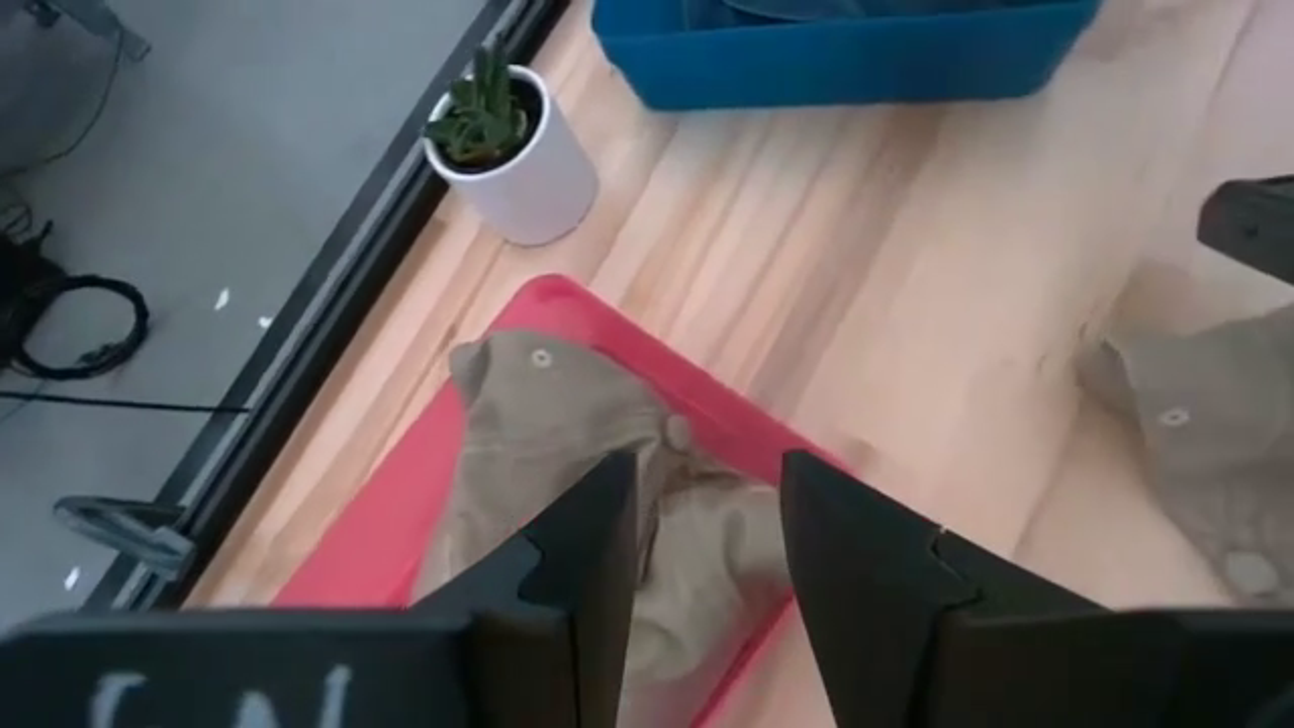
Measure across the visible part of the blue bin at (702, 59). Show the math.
True span ≈ 23.4 cm
Edges: (607, 55), (1064, 55)
Span in pixels = 1064 - 607 = 457 px
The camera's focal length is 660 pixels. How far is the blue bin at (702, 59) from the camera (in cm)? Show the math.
Depth = focal length · true span / span in pixels = 660 · 23.4 / 457 = 33.8 cm
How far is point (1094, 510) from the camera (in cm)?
28.3
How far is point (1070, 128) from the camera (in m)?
0.342
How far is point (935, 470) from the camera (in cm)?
30.6
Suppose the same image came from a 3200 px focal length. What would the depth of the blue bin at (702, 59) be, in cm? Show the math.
Depth = focal length · true span / span in pixels = 3200 · 23.4 / 457 = 163.9 cm
